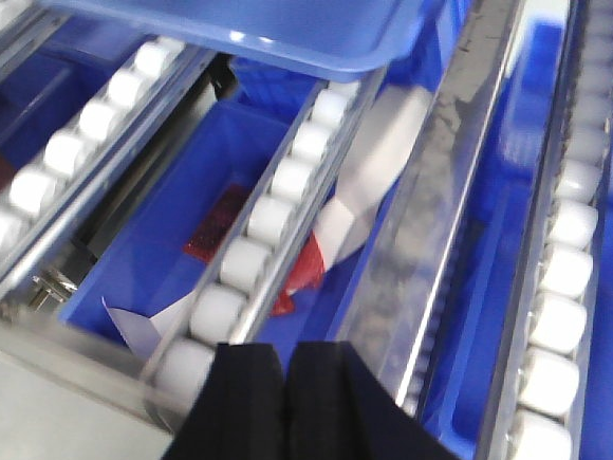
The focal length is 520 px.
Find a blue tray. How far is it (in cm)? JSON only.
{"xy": [261, 25], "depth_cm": 36.2}
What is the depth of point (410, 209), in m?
0.30
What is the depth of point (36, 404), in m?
1.09
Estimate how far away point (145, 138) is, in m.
0.38
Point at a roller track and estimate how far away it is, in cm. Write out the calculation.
Position in the image: (261, 222)
Opposite edges: (234, 223), (294, 259)
Apparent span = √((294 − 234)² + (259 − 223)²) = 70 px
Physical span ≈ 4.5 cm
Depth = focal length × physical span ÷ apparent span = 520 × 4.5 ÷ 70 = 33.4 cm
